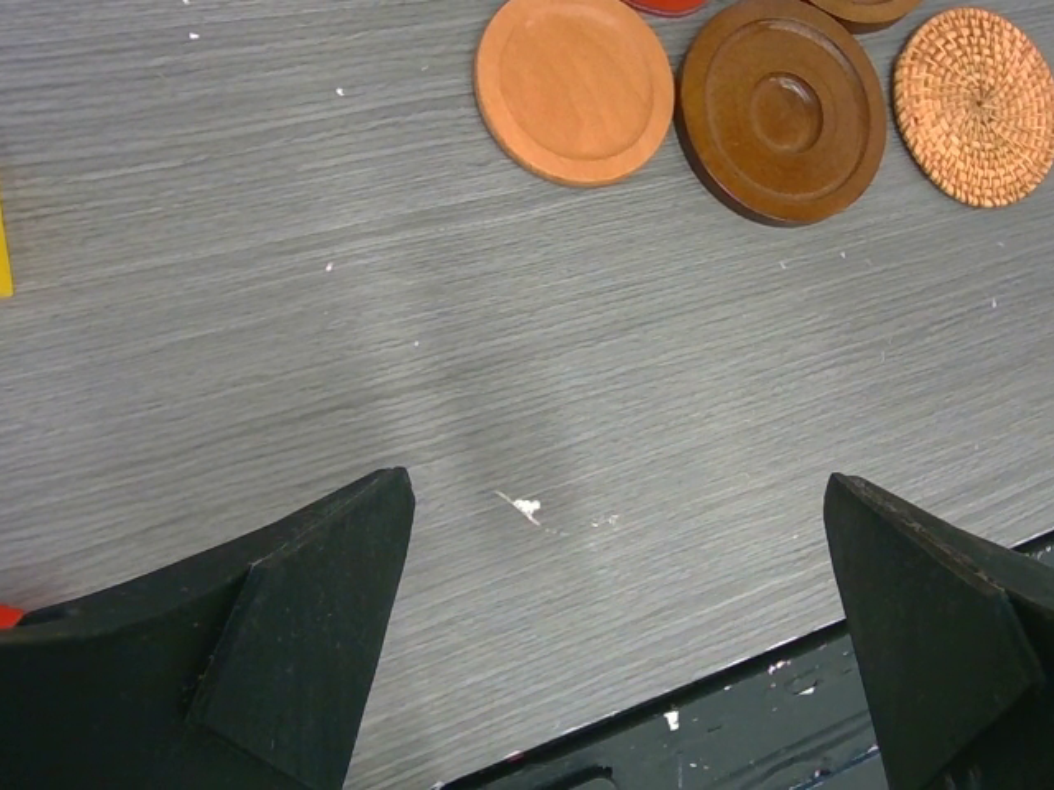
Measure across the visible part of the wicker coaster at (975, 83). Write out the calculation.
Real size ≈ 10.6 cm
Edge pixels: (911, 39), (1044, 173)
Size in the image = √((1044 − 911)² + (173 − 39)²) = 189 px
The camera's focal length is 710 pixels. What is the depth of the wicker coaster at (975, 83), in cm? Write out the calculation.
Distance from the camera = focal length × real size ÷ size in the image = 710 × 10.6 ÷ 189 = 39.8 cm
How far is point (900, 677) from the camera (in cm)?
10.9
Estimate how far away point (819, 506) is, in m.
0.347
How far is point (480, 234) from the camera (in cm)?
30.4
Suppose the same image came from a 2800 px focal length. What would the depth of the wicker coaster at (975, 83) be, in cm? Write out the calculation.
Distance from the camera = focal length × real size ÷ size in the image = 2800 × 10.6 ÷ 189 = 157.0 cm
